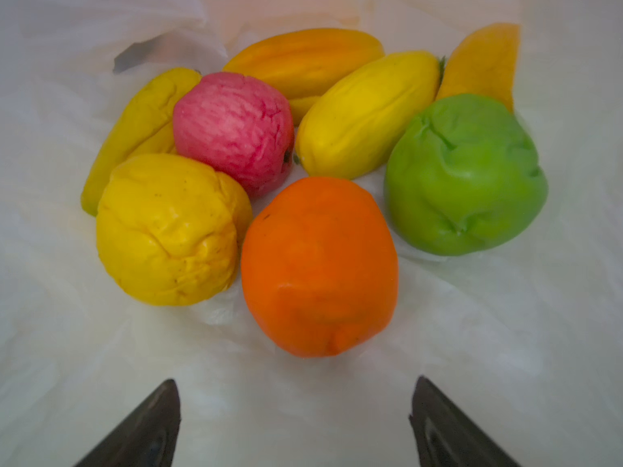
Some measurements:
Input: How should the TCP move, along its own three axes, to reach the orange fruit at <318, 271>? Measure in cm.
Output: Using the gripper's own axes, the move from the fingertips to the orange fruit at <318, 271> is 1.0 centimeters to the right, 3.3 centimeters up and 2.2 centimeters forward.
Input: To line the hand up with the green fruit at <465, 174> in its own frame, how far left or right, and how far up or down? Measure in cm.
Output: Aligning the claw with the green fruit at <465, 174> in gripper coordinates takes 7.3 centimeters to the right and 5.8 centimeters up.
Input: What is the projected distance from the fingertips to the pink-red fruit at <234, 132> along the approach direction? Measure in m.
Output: Close to 0.082 meters.
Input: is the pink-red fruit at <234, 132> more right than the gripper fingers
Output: no
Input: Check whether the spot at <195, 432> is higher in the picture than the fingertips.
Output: No.
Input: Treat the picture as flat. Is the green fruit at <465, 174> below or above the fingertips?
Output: The green fruit at <465, 174> appears above the fingertips in the picture.
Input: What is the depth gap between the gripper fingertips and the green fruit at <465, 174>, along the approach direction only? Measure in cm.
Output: Estimated 5.1 centimeters.
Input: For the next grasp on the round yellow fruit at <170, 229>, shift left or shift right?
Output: Left!
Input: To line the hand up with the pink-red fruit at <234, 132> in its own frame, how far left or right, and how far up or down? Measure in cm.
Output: Move the gripper 2.8 centimeters to the left and 7.1 centimeters up.
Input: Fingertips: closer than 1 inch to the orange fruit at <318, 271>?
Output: no
